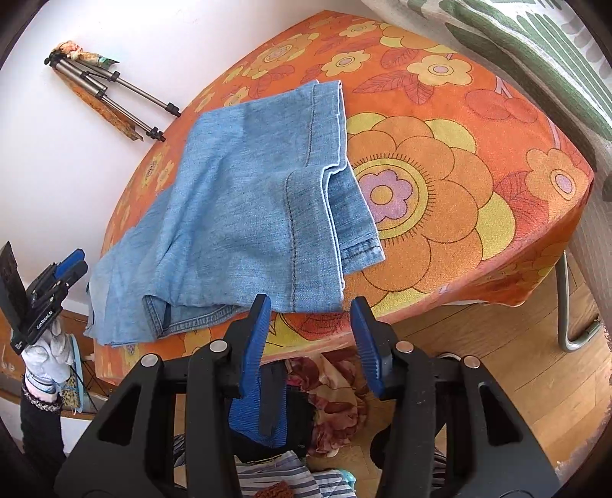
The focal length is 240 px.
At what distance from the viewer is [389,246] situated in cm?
13.8

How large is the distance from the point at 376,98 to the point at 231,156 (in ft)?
0.535

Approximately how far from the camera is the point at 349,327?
13.5cm

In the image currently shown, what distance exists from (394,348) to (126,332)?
1.225ft

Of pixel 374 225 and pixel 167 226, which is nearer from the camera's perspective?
pixel 374 225

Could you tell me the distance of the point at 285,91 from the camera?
0.266 meters

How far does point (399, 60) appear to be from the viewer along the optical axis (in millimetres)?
188

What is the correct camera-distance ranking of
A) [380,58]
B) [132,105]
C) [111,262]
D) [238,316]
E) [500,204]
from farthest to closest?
[132,105] > [111,262] > [380,58] > [238,316] > [500,204]

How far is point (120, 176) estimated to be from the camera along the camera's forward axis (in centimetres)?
62.3

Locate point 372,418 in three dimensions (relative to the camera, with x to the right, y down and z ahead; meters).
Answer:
(0.135, 0.366, 0.380)

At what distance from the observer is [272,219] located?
155 mm

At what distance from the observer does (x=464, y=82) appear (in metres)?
0.141

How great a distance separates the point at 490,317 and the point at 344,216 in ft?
1.362

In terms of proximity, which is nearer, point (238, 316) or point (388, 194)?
point (388, 194)

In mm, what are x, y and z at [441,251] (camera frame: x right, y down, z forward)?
(76, 5, 120)

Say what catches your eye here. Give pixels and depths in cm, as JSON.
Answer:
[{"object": "pants", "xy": [245, 215], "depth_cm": 17.1}]

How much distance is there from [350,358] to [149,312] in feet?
1.307

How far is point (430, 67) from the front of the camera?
16.4 cm
